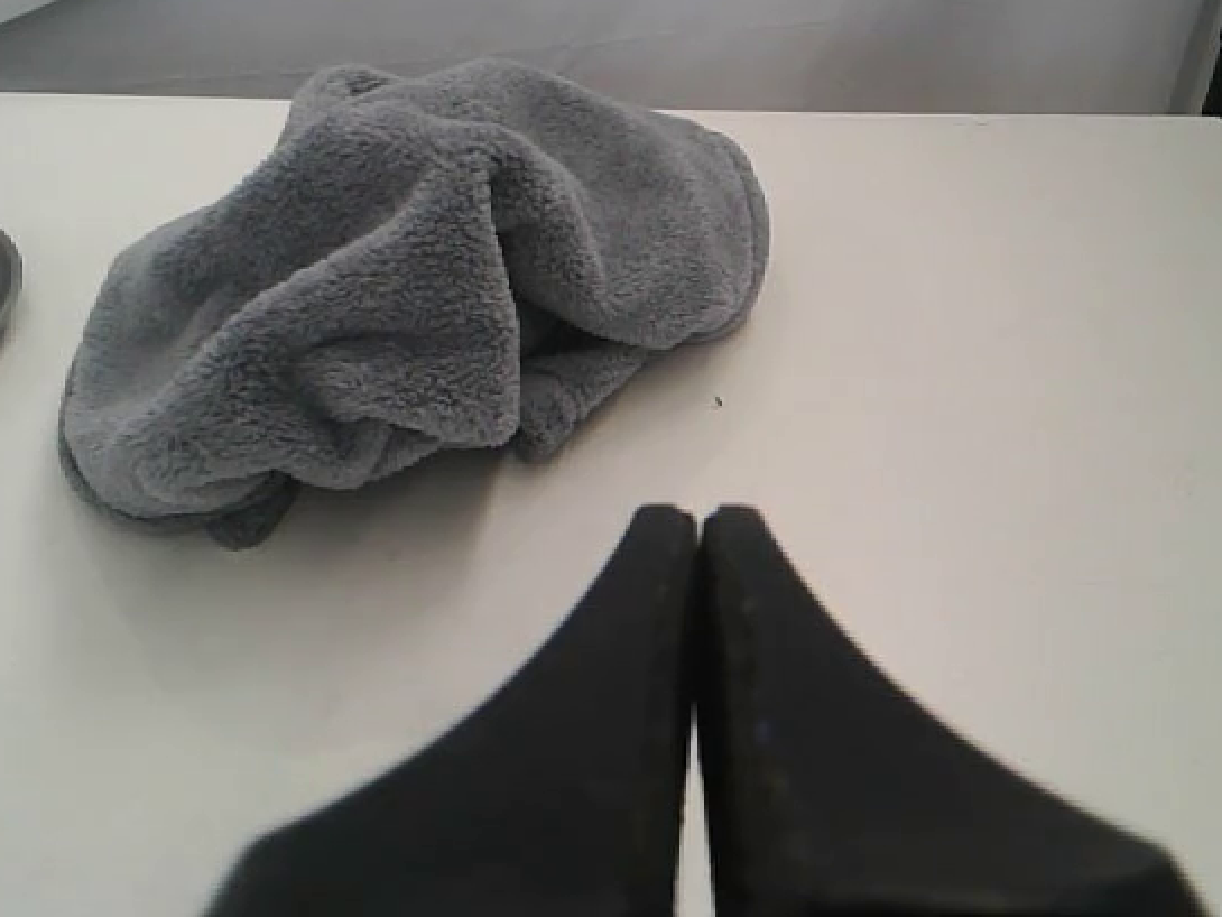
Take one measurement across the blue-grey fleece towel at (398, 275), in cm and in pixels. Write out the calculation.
Real size ~ 29.2 cm
Opposite edges: (68, 372), (752, 172)
Size in the image = sqrt((752 - 68)**2 + (372 - 172)**2) = 713 px
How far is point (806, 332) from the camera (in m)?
0.489
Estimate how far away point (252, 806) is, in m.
0.294
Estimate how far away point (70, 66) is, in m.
1.194
